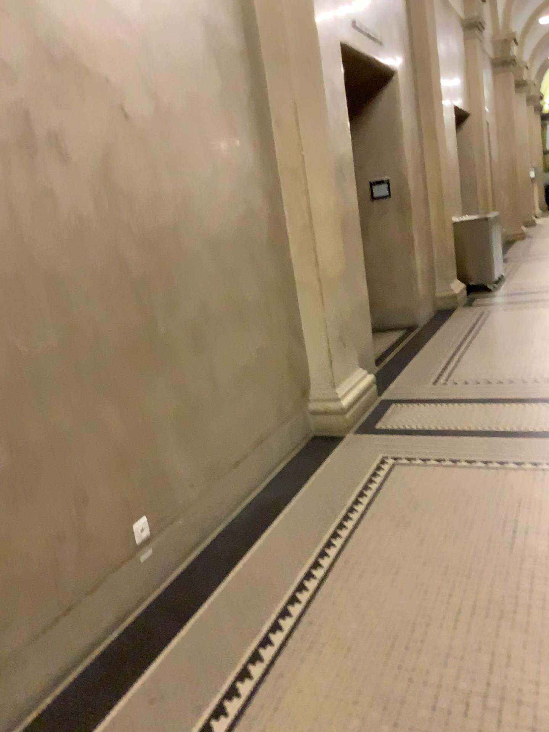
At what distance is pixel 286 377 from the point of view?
12.4ft

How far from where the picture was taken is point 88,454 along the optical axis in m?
2.24

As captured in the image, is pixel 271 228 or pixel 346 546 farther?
pixel 271 228

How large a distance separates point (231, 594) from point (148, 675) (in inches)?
18.8

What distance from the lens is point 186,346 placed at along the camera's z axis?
2.83m

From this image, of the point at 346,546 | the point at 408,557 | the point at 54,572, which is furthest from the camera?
the point at 346,546

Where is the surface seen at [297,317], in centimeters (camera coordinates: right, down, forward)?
(16, -26, 390)

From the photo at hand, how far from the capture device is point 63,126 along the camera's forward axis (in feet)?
7.15

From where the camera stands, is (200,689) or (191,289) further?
(191,289)

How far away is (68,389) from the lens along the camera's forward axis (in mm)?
2158

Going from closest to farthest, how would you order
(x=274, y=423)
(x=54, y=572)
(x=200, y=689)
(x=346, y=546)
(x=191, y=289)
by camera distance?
(x=200, y=689), (x=54, y=572), (x=346, y=546), (x=191, y=289), (x=274, y=423)

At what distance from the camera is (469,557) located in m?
2.41

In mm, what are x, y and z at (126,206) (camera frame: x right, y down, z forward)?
(-603, -622, 2480)

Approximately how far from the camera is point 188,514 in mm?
2818

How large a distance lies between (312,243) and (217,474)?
5.39 feet

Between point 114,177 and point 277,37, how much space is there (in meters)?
1.72

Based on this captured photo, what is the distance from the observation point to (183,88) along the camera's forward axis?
2875 mm

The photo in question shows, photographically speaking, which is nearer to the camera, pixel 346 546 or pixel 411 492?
pixel 346 546

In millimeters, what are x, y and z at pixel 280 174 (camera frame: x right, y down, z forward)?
(43, -1129, 3730)

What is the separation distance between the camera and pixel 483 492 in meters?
2.93

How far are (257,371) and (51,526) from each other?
1.61 meters

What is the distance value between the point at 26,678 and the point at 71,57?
2.16 meters

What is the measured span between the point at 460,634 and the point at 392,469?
138 centimetres
